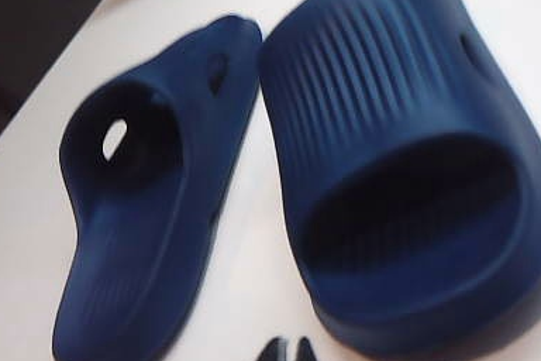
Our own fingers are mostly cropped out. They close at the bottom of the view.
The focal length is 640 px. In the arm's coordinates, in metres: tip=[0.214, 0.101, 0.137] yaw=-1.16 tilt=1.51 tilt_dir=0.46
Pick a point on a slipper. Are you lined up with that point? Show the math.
Slipper: at (147, 200)
Going straight down, the gripper lands: below the picture
Gap right in the picture: about -0.210 m
Gap up in the picture: about 0.219 m
Picture right, in the arm's axes = (cos(yaw), sin(yaw)) = (cos(-1.16), sin(-1.16)) = (0.399, -0.917)
Picture up, in the arm's axes = (-sin(yaw), cos(yaw)) = (0.917, 0.399)
Move = gap right * picture right + gap up * picture up = -0.210 * (0.399, -0.917) + 0.219 * (0.917, 0.399) = (0.117, 0.280) m
Goal = tip + move = (0.214, 0.101) + (0.117, 0.280) = (0.331, 0.381) m
Distance to move = sqrt(0.117^2 + 0.280^2) = 0.303 m
Lined up (within 0.02 m)? 0.303 >= 0.02, so no
